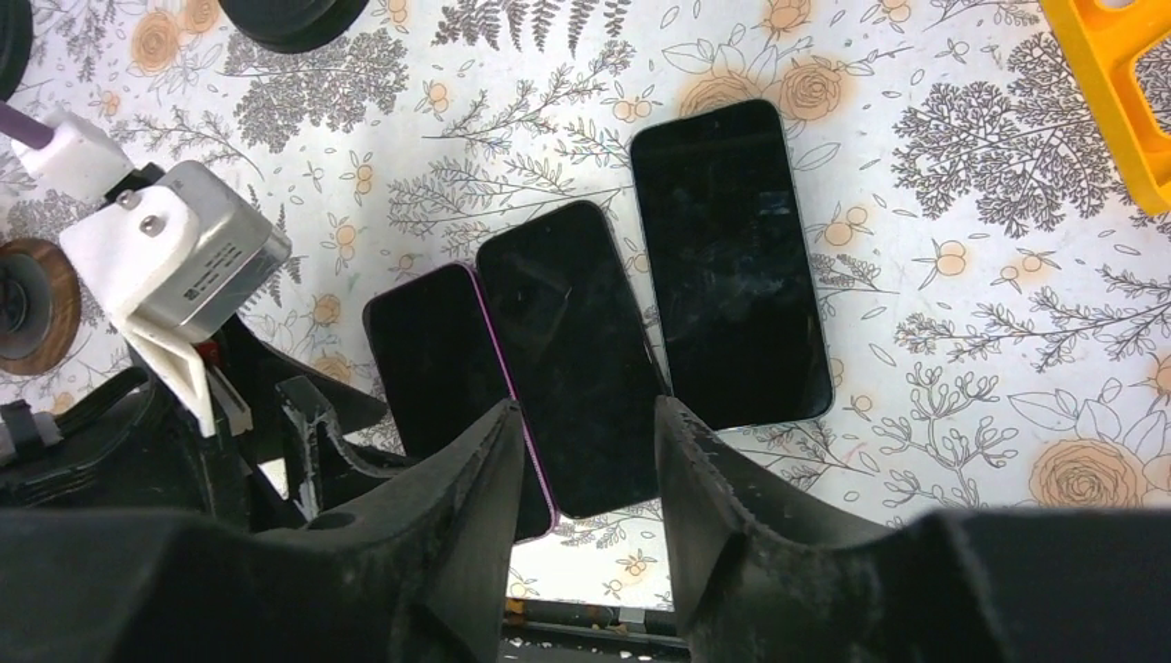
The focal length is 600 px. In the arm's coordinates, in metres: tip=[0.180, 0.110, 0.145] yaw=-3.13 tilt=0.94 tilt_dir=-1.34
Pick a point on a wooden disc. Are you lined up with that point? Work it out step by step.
Wooden disc: pixel (35, 365)
Going straight down, the gripper lands at: (676, 385)
Gap right in the image ≈ -0.431 m
Gap up in the image ≈ 0.010 m
Image right, in the arm's axes = (cos(yaw), sin(yaw)) = (cos(-3.13), sin(-3.13)) = (-1.000, -0.012)
Image up, in the arm's axes = (-sin(yaw), cos(yaw)) = (0.012, -1.000)
Move = gap right · image right + gap up · image up = -0.431 · (-1.000, -0.012) + 0.010 · (0.012, -1.000) = (0.431, -0.005) m
Goal = tip + move = (0.180, 0.110) + (0.431, -0.005) = (0.611, 0.105) m
Length of the move = √(0.431² + (-0.005)²) = 0.431 m
Lined up (within 0.02 m)? 0.431 ≥ 0.02, so no
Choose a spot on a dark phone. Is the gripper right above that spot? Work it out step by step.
Dark phone: pixel (428, 330)
Going straight down, the gripper lands at: (676, 385)
Gap right in the image ≈ -0.128 m
Gap up in the image ≈ 0.028 m
Image right, in the arm's axes = (cos(yaw), sin(yaw)) = (cos(-3.13), sin(-3.13)) = (-1.000, -0.012)
Image up, in the arm's axes = (-sin(yaw), cos(yaw)) = (0.012, -1.000)
Move = gap right · image right + gap up · image up = -0.128 · (-1.000, -0.012) + 0.028 · (0.012, -1.000) = (0.128, -0.026) m
Goal = tip + move = (0.180, 0.110) + (0.128, -0.026) = (0.308, 0.084) m
Length of the move = √(0.128² + (-0.026)²) = 0.131 m
Lined up (within 0.02 m)? 0.131 ≥ 0.02, so no
